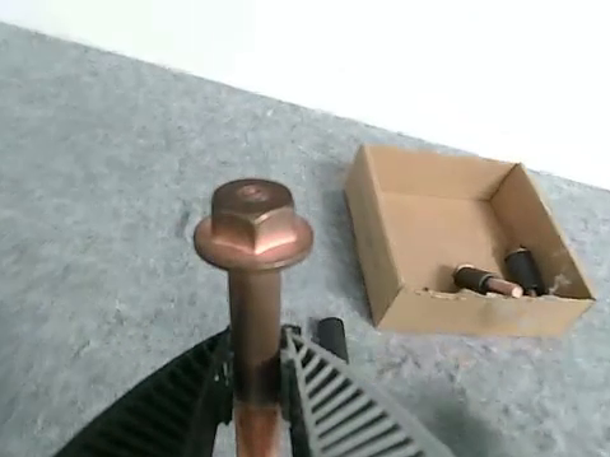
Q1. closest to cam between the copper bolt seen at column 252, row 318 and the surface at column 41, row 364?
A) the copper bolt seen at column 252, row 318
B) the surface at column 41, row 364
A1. A) the copper bolt seen at column 252, row 318

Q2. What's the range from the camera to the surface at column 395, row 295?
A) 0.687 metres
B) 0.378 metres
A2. B) 0.378 metres

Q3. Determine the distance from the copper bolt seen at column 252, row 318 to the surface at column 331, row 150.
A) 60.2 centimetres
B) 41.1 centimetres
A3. B) 41.1 centimetres

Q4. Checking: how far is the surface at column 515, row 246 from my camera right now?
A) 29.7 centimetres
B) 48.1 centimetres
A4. B) 48.1 centimetres

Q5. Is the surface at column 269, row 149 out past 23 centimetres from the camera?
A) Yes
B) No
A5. A) Yes

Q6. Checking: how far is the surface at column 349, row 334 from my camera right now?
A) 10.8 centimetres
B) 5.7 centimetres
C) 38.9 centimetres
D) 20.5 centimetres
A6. C) 38.9 centimetres

